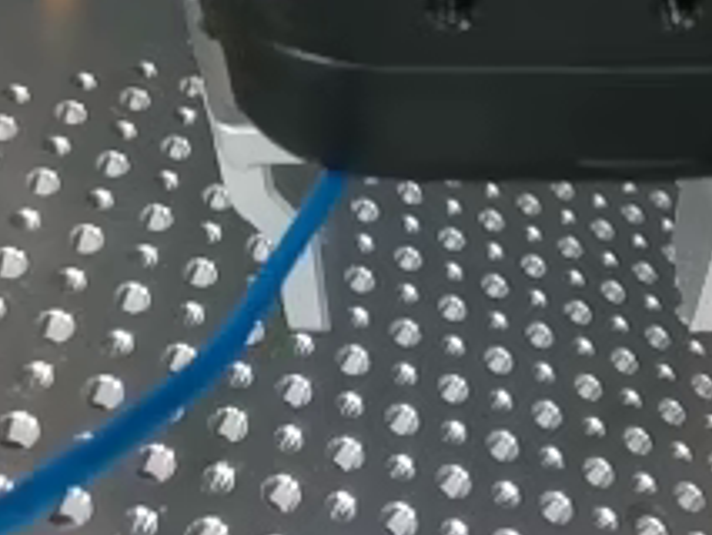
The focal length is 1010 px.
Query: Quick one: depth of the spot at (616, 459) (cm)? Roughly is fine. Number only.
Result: 27
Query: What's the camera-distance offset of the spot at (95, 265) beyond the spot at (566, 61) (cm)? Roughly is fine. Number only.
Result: 17
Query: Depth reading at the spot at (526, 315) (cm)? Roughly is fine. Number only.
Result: 30
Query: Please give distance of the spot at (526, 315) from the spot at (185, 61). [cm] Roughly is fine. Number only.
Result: 13
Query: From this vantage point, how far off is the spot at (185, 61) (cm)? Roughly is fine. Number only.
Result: 31
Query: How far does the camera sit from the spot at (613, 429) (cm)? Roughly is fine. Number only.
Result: 28
